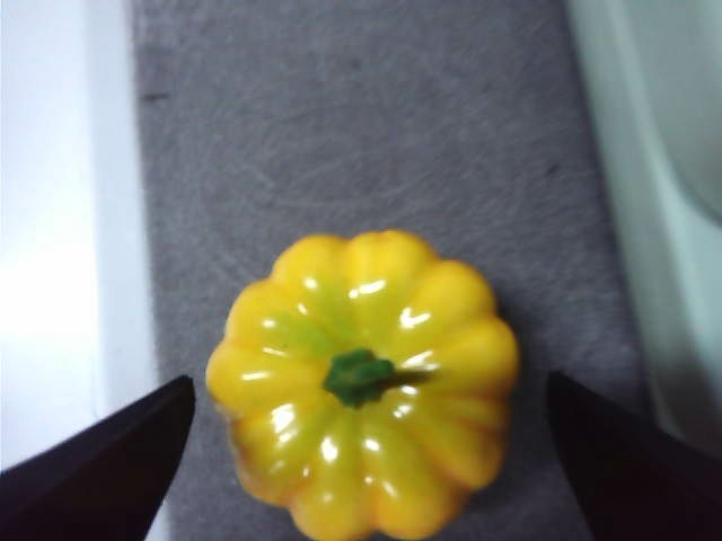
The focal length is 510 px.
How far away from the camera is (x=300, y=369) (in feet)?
0.380

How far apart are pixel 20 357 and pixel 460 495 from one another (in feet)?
0.501

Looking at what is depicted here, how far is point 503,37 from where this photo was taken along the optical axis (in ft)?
0.603

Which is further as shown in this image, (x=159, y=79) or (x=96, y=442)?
(x=159, y=79)

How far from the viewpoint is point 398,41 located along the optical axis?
18.5 cm

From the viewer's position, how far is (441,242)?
0.173m

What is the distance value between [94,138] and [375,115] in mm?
101

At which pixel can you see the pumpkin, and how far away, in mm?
(361,378), 108 mm

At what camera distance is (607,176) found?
0.143 meters

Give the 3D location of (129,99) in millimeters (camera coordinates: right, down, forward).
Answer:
(-87, -62, 186)

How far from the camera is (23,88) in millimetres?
188

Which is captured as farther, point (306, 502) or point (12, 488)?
point (306, 502)

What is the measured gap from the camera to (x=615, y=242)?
17.1 cm

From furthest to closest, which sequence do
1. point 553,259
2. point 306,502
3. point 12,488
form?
point 553,259, point 306,502, point 12,488

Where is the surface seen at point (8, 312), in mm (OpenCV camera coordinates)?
(-125, 15, 176)

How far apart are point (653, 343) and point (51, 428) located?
18.5cm

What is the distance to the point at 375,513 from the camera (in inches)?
4.30

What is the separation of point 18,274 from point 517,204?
174mm
